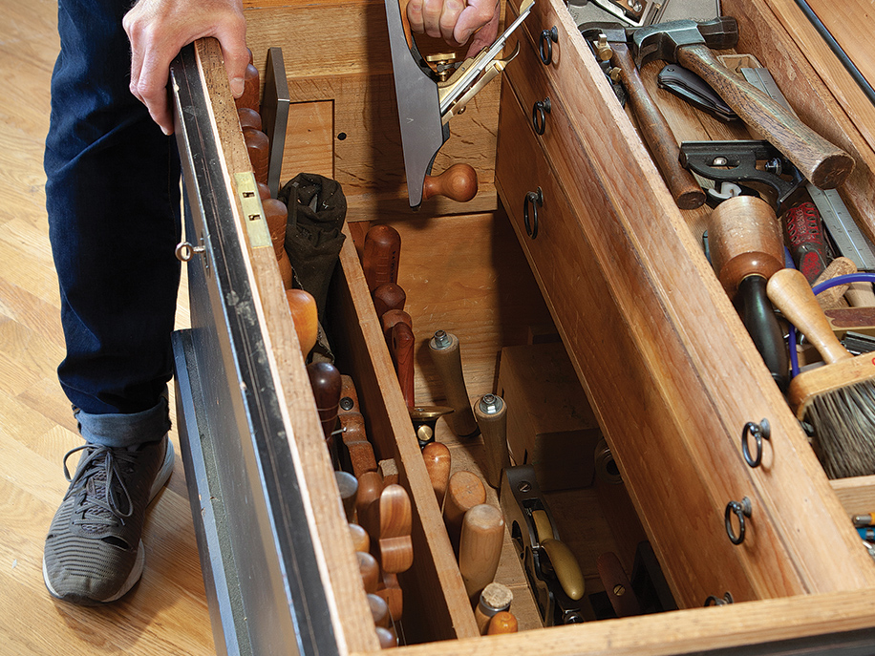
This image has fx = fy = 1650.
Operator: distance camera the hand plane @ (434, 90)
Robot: 65.6 in
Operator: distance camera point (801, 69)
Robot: 65.1 in
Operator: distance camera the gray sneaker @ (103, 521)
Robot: 74.5 in
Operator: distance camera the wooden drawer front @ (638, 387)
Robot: 60.5 in
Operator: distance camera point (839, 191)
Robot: 64.0 in
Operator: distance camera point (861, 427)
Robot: 53.1 in
